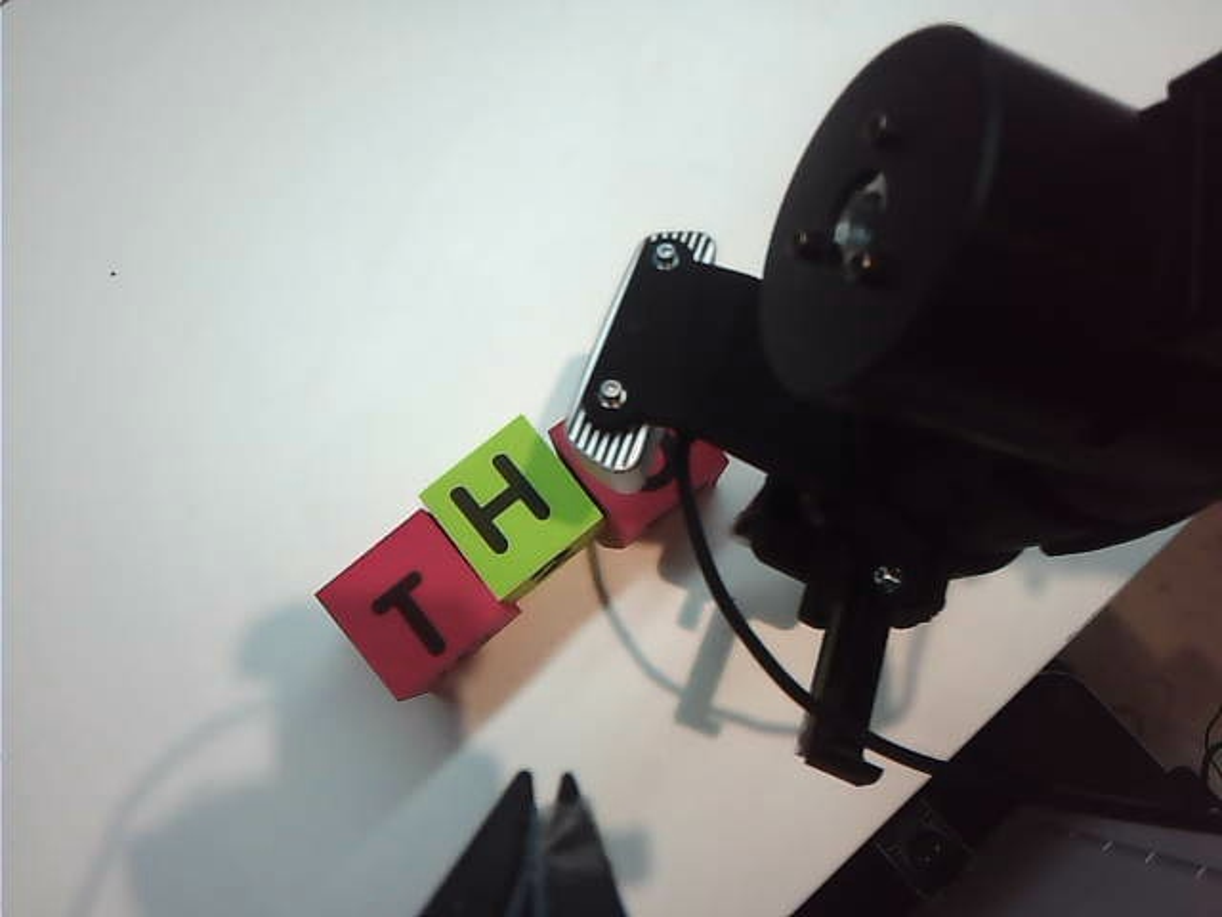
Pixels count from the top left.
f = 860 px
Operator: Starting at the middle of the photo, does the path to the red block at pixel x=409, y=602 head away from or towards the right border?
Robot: Away from.
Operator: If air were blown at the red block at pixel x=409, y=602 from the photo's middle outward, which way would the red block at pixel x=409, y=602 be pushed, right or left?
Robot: Left.
